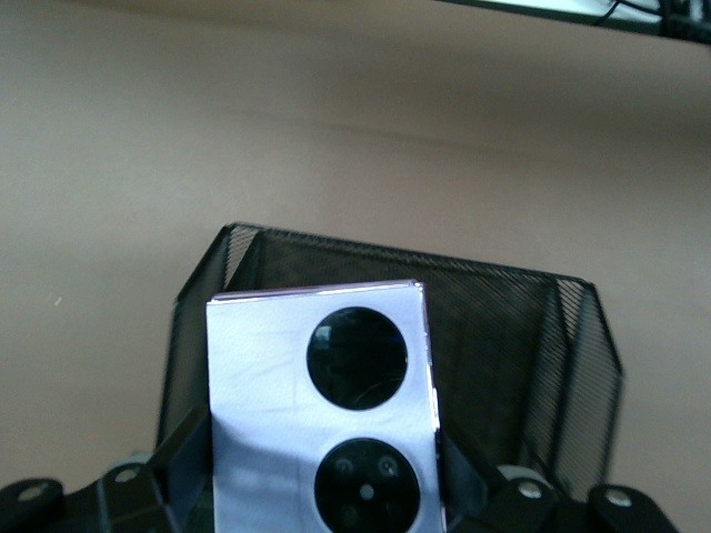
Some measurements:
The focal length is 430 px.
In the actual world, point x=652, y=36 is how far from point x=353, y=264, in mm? 299 mm.
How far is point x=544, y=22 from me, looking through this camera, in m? 0.341 m.
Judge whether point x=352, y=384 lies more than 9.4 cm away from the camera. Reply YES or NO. YES.
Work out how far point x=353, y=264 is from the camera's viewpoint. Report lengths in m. 0.353 m.
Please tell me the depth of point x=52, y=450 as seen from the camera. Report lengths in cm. 37.0 cm.
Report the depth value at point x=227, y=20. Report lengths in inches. 13.9 in.
